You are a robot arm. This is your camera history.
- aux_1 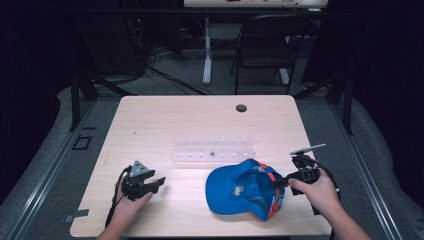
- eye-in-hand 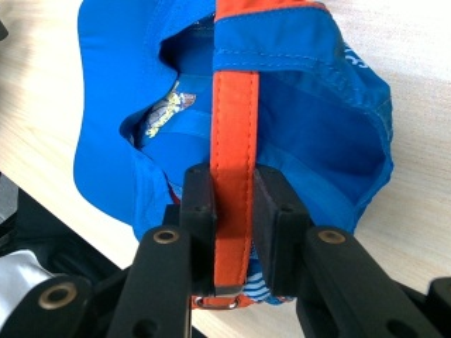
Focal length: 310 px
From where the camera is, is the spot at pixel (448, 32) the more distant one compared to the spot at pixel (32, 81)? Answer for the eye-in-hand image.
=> no
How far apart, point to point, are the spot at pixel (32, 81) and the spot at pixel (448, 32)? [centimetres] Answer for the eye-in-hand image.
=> 36.1 cm
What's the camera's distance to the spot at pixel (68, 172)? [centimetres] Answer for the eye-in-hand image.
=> 28.5 cm
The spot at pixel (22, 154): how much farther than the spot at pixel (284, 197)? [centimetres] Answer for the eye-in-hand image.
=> 24.6 cm
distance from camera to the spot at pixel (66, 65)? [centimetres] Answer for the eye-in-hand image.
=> 29.3 cm
